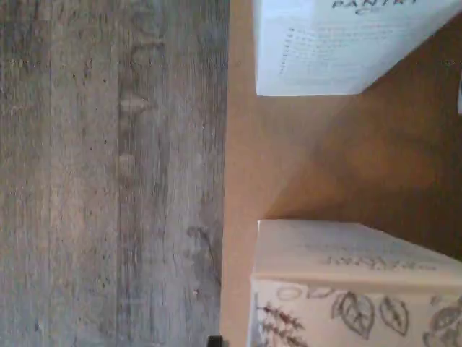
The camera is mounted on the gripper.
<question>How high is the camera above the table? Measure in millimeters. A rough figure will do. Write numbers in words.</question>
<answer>Two hundred eighty-three millimetres</answer>
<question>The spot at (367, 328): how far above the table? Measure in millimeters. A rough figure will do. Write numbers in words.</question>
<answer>One hundred eighty-nine millimetres</answer>
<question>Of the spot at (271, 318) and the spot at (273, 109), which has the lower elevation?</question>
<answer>The spot at (273, 109)</answer>
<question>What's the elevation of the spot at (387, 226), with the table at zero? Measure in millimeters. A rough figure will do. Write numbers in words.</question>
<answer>Zero millimetres</answer>
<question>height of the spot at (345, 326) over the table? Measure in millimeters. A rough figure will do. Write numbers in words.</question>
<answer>One hundred eighty-eight millimetres</answer>
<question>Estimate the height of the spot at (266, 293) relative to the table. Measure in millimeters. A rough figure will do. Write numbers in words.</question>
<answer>One hundred eighty-five millimetres</answer>
